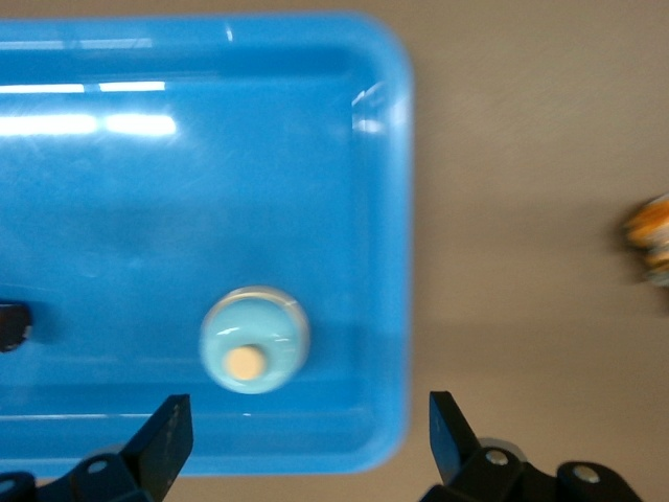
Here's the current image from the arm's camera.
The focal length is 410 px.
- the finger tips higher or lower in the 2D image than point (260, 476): higher
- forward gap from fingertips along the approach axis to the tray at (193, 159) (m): 0.091
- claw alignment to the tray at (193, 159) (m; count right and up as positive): -0.074, 0.106
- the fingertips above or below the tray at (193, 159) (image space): below
